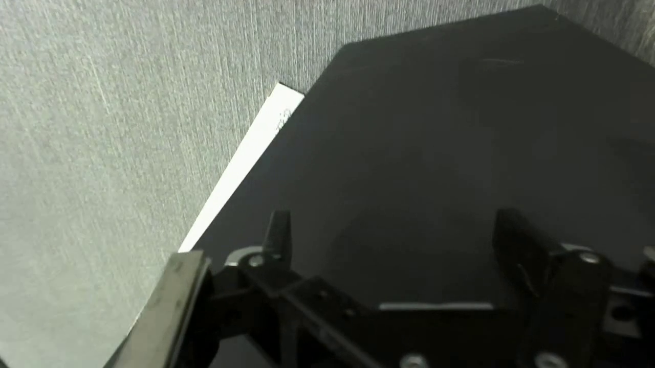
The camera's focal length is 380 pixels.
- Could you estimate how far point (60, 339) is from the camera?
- 177.4 cm.
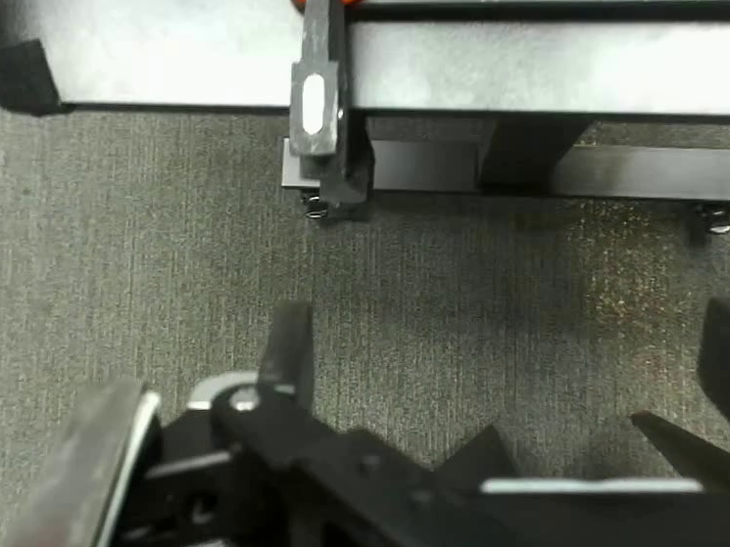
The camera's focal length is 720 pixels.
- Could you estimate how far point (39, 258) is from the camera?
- 112.3 cm.
